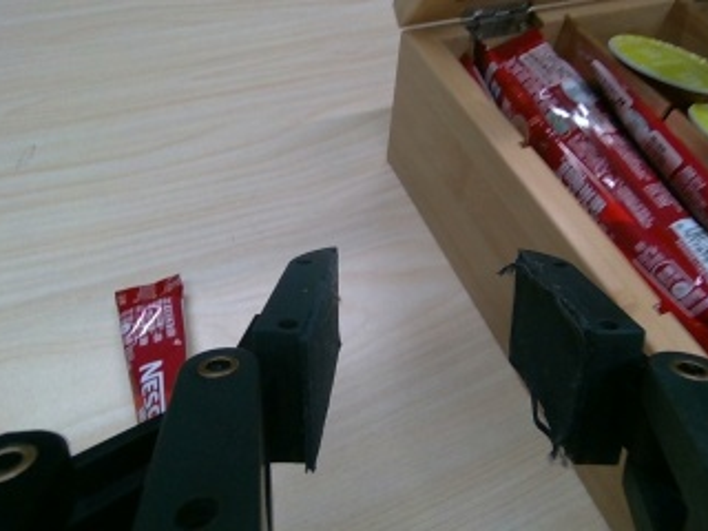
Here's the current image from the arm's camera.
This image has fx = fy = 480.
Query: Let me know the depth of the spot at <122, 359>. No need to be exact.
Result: ~8in.
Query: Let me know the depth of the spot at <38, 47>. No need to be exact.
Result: ~12in.
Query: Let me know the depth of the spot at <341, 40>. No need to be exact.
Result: ~13in.
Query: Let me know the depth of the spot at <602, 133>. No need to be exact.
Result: ~7in.
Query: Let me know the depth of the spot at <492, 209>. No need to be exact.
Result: ~7in.
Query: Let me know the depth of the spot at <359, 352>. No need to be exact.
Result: ~8in.
